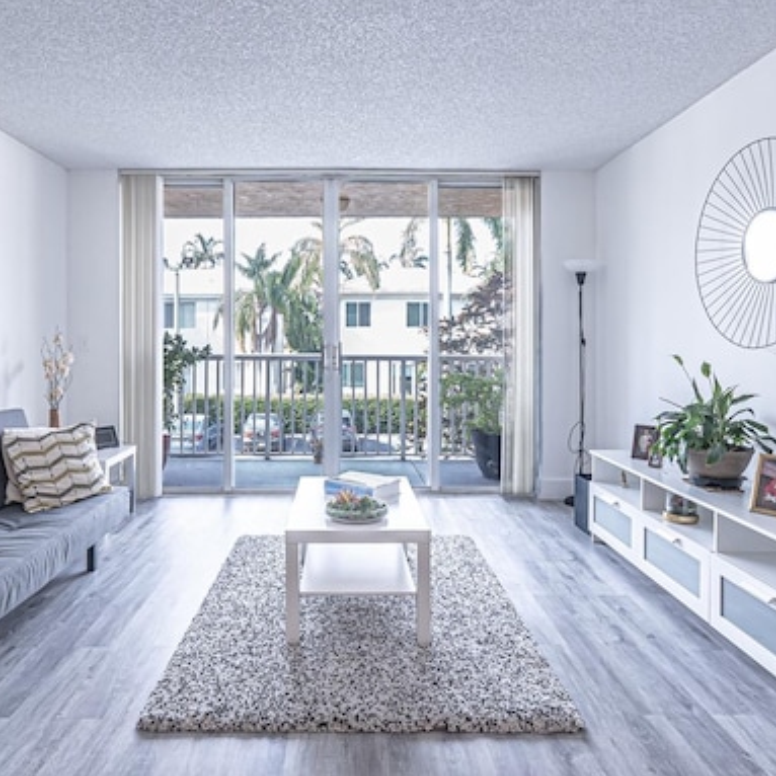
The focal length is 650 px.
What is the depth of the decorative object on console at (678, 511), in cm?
308.0
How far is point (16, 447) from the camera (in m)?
3.371
